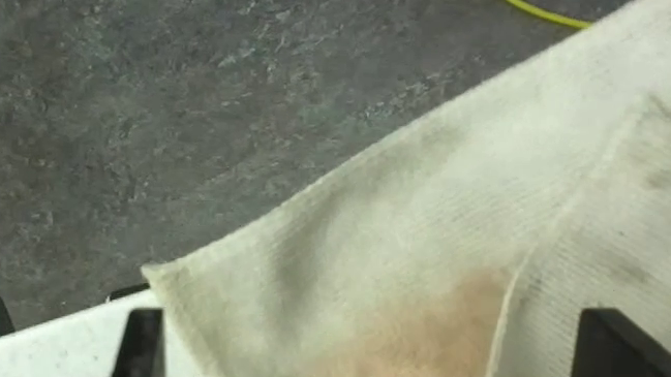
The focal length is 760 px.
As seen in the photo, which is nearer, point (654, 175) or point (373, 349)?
point (654, 175)

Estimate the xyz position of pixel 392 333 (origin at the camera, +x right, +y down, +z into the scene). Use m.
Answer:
(0.019, 0.048, 0.257)

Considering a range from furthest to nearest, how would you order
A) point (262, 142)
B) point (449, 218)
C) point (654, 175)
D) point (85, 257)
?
point (85, 257) > point (262, 142) > point (449, 218) > point (654, 175)

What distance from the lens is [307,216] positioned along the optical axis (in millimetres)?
261

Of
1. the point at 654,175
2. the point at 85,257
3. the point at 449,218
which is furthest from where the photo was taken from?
the point at 85,257

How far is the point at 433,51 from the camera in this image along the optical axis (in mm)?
1171

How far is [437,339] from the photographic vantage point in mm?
252

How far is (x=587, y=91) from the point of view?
0.24 meters

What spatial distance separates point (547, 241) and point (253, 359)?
0.11 meters

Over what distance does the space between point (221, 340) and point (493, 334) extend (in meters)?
0.10

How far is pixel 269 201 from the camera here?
1274 mm

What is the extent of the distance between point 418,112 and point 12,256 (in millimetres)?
849

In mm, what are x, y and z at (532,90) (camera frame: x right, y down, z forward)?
(59, -29, 244)

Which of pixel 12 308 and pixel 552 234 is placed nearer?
pixel 552 234

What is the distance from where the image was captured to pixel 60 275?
1.41 meters

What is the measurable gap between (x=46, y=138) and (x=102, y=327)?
47.57 inches

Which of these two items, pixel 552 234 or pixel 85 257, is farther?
pixel 85 257

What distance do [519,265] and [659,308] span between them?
0.04 metres

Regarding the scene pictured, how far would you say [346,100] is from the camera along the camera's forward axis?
48.00 inches

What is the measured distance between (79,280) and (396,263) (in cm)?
125.8

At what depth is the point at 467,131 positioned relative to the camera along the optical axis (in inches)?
9.78

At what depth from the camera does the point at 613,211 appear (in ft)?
0.76

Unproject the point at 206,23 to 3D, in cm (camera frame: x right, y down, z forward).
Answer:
(-21.9, -28.0, 128.5)
